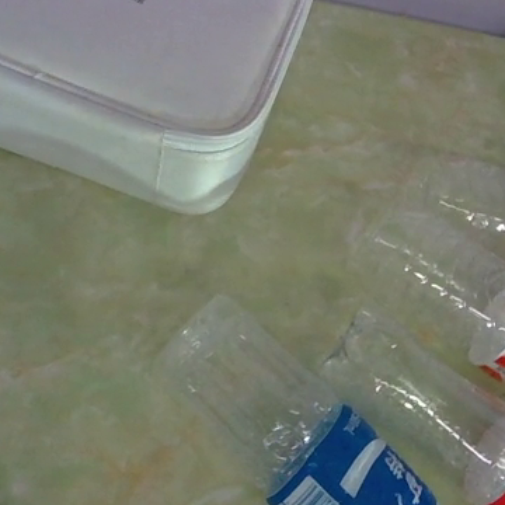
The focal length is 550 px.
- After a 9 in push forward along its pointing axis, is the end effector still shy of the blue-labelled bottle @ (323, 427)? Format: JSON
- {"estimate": false}
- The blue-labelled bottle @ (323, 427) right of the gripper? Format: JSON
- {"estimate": true}
